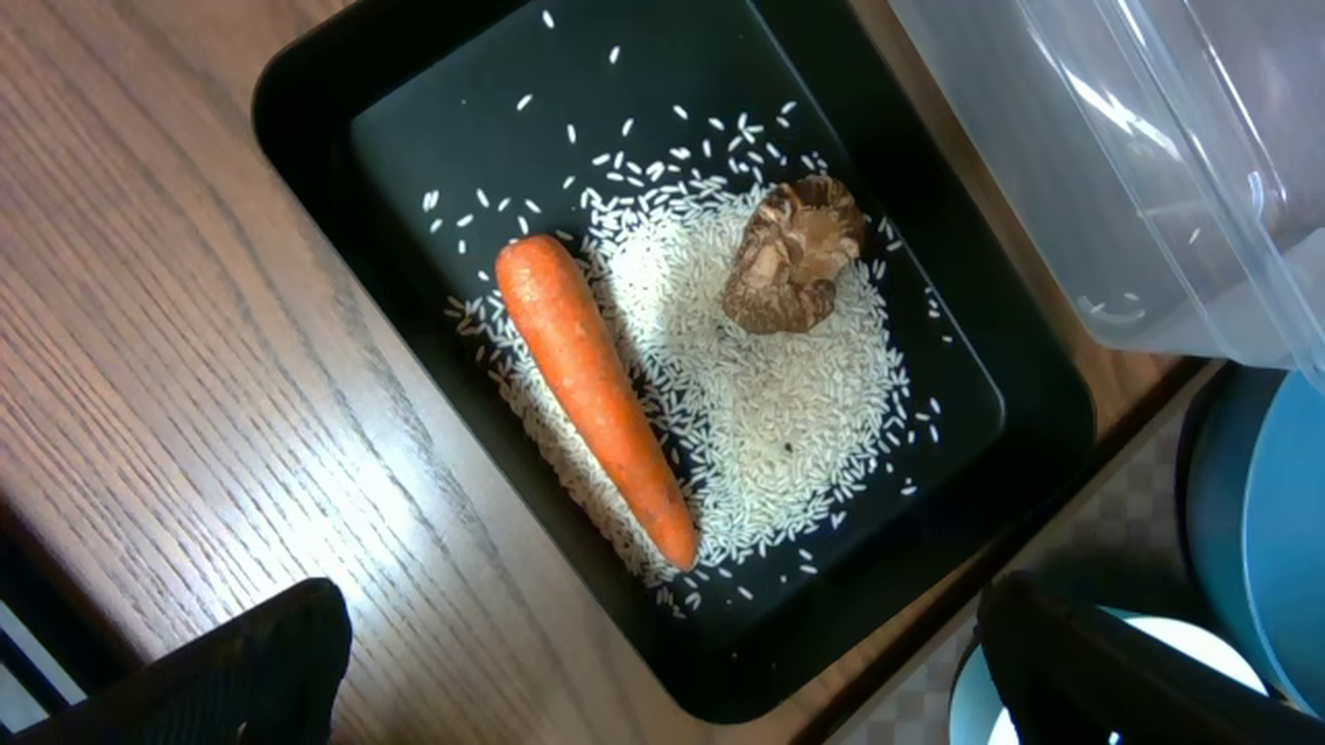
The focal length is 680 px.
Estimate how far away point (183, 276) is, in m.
0.241
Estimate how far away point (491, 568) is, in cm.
26.0
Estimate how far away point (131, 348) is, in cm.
24.0
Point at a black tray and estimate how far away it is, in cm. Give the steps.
Location: (388, 123)
Edges: (468, 423), (906, 100)
Apparent size = √((906 - 468)² + (423 - 100)²) = 544 px
Real size ≈ 19.4 cm
Depth = focal length · real size / apparent size = 680 · 19.4 / 544 = 24.2 cm
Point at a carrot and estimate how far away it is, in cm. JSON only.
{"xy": [541, 280], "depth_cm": 22.5}
